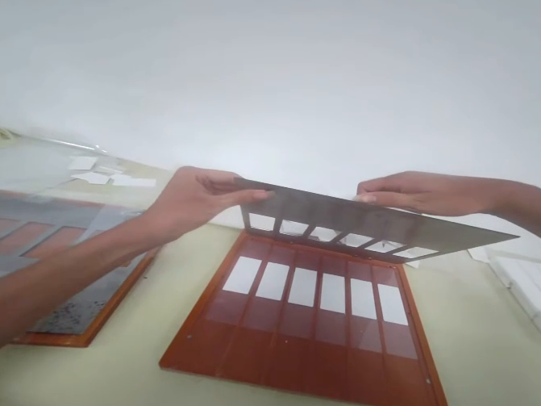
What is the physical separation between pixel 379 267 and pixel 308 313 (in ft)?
0.589

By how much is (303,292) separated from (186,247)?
213 millimetres

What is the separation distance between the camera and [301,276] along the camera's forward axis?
39.0 centimetres

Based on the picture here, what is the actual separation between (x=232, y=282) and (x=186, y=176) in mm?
215

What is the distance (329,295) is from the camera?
36.3 cm

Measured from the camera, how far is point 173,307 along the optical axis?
32.5cm

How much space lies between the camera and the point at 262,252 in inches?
16.80

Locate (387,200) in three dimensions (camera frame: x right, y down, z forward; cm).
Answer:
(11.1, -0.4, 23.0)

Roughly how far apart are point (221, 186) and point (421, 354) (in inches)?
14.47

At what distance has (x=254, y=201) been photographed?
25.8 centimetres

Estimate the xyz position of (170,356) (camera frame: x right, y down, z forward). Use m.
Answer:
(-0.102, 0.210, 0.270)

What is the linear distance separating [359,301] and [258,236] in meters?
0.213

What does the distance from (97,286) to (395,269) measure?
44.6cm

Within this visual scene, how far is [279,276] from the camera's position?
0.387 meters

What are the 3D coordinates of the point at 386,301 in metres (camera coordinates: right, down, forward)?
(0.175, 0.198, 0.364)

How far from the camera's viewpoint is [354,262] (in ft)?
1.425

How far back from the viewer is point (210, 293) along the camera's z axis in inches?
13.58

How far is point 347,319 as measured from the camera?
0.330 metres
